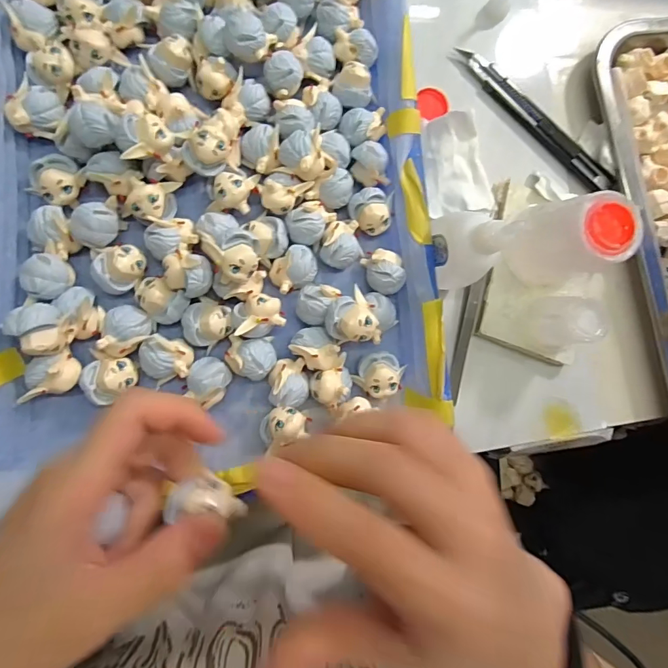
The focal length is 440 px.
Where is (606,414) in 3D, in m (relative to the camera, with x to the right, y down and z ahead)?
(0.190, 0.053, 0.314)

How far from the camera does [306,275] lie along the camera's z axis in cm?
25.4

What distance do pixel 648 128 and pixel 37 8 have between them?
398 mm

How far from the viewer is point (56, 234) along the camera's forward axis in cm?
22.7

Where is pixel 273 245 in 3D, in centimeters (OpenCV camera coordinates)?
(-3.5, -5.4, 25.0)

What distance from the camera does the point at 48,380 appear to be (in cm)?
22.4

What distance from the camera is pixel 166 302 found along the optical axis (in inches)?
9.32

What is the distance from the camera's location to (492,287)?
0.286 m

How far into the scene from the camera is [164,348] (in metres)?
0.238

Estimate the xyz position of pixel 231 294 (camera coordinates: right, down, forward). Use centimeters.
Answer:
(-5.7, -2.4, 24.0)

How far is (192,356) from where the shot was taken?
0.816ft

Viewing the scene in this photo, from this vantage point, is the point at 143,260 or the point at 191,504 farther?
the point at 143,260

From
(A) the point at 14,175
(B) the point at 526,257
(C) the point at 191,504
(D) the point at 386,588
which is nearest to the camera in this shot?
(D) the point at 386,588

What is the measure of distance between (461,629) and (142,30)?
0.328 metres

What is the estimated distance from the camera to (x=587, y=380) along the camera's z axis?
30.8cm

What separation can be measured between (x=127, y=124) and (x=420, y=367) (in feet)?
0.685

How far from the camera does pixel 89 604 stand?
0.517 ft

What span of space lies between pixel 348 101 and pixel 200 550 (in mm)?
250

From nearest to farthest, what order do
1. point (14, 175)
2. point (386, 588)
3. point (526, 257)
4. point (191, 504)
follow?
point (386, 588)
point (191, 504)
point (14, 175)
point (526, 257)

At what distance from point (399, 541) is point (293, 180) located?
0.618ft

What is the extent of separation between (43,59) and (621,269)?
39.5cm

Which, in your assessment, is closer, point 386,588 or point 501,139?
point 386,588

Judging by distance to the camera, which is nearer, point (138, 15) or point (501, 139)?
point (138, 15)
